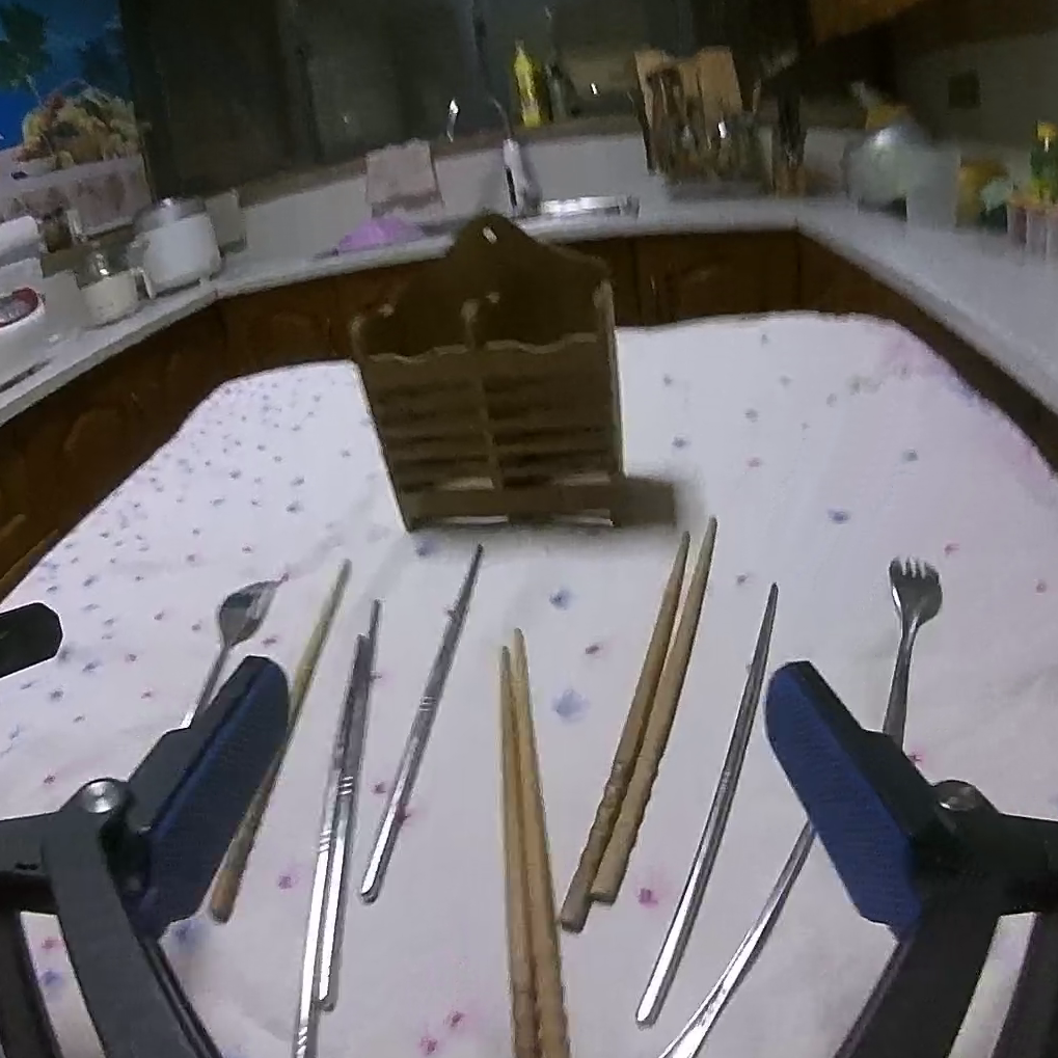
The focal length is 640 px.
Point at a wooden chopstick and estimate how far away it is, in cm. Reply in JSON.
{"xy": [576, 900], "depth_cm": 18.2}
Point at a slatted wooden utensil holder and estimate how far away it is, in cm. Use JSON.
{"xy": [490, 380], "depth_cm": 35.1}
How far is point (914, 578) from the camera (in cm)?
28.7
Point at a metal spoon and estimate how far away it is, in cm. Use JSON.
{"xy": [242, 609], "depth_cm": 34.7}
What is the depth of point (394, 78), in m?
1.765
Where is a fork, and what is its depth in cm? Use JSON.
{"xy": [917, 591], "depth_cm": 27.7}
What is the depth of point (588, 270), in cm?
37.1
